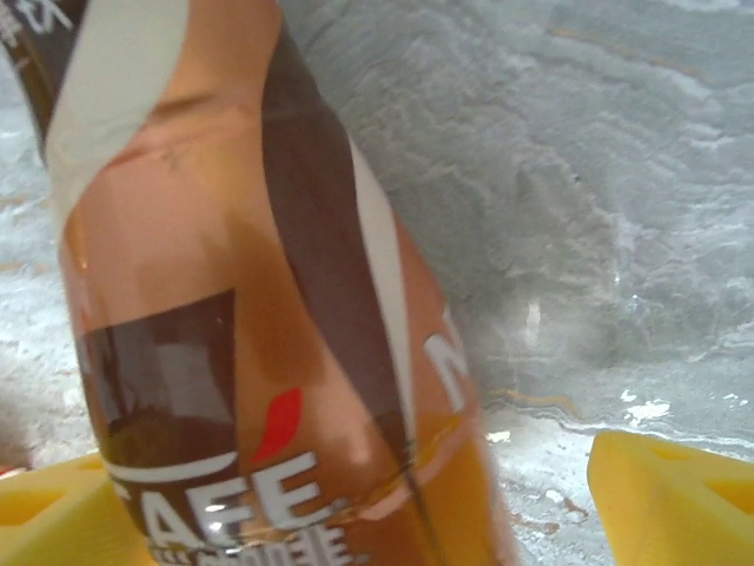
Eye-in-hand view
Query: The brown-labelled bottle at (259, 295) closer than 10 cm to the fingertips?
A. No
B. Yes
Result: B.
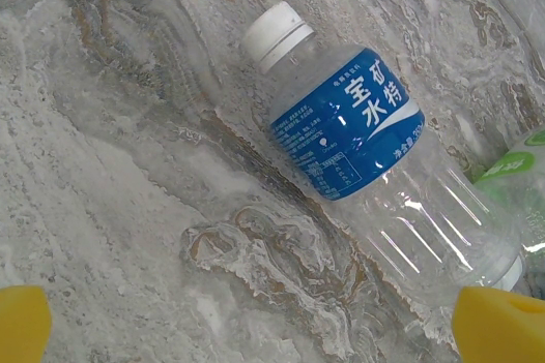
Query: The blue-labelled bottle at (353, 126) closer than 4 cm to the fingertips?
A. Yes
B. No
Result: B.
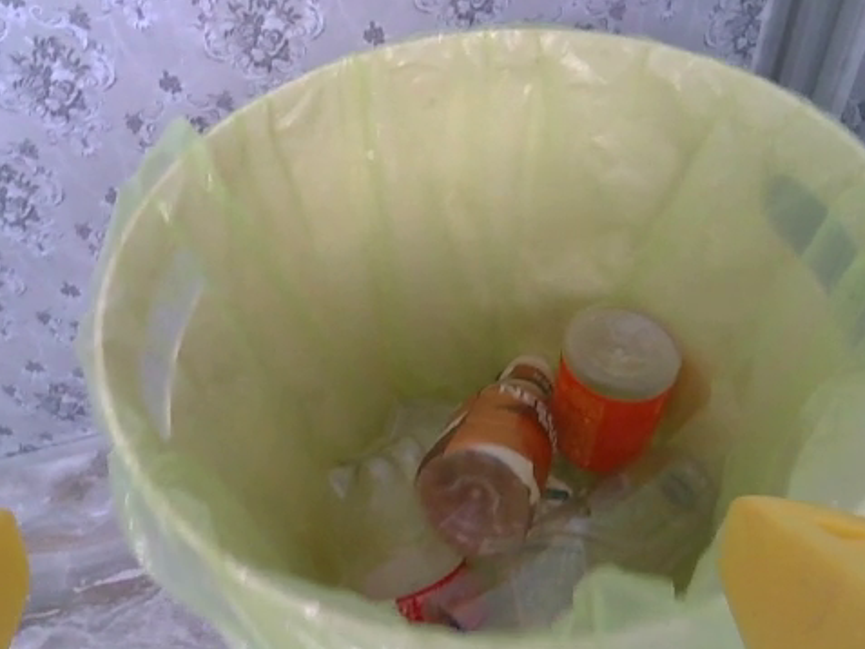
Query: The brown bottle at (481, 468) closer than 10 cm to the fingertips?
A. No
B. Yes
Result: A.
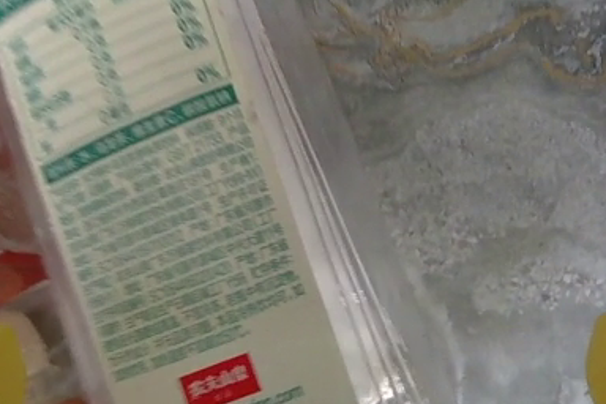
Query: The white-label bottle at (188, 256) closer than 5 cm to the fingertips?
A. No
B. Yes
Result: B.
